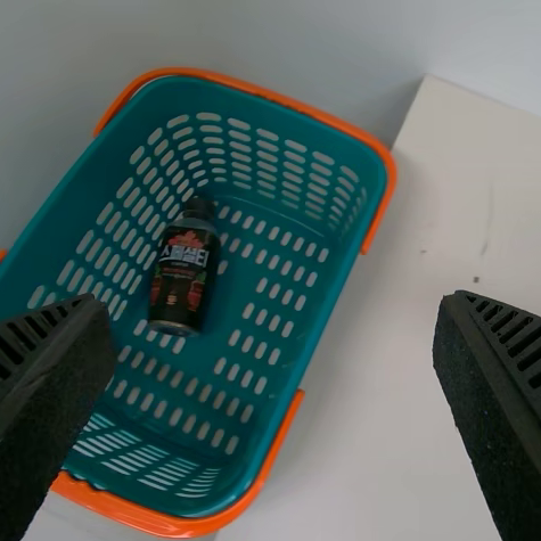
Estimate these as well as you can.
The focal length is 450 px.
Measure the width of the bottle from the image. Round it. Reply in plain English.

Around 7cm across.

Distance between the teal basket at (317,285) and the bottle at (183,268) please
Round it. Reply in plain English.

They're about 17cm apart.

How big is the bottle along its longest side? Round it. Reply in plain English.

It measures roughly 17cm.

